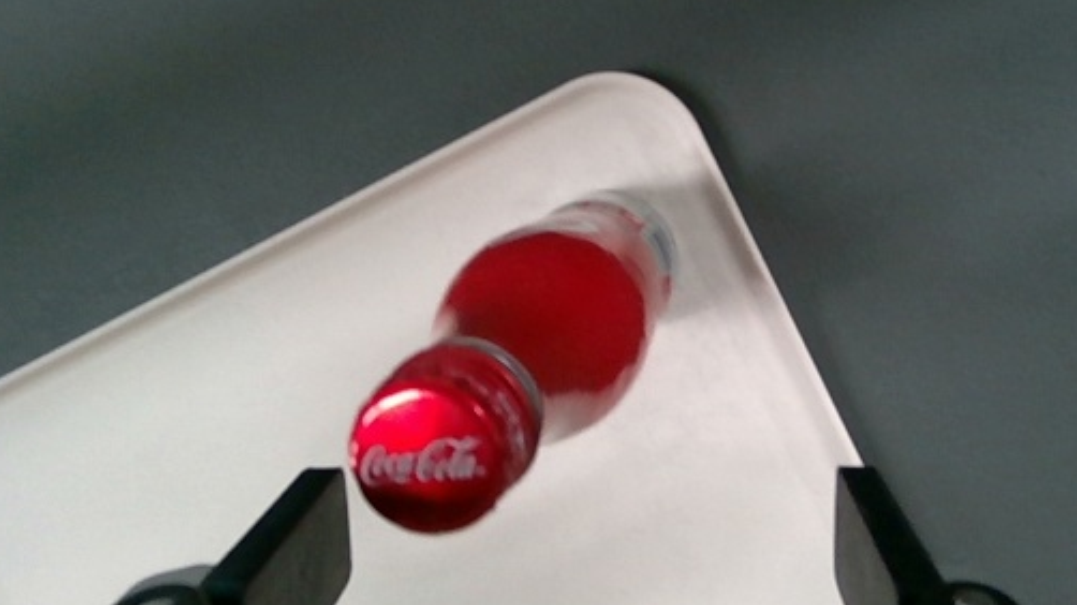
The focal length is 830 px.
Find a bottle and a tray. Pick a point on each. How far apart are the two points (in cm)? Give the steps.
Bottle: at (546, 318), depth: about 17.4 cm
Tray: at (651, 576), depth: about 31.3 cm
Difference across the image: about 12.1 cm
Depth difference = 31.3 - 17.4 = 13.9 cm
Distance = sqrt(difference across the image^2 + depth difference^2) = sqrt(12.1^2 + 13.9^2) = 18.4 cm
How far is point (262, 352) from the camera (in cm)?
31.9
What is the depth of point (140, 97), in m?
0.313
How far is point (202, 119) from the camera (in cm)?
31.2
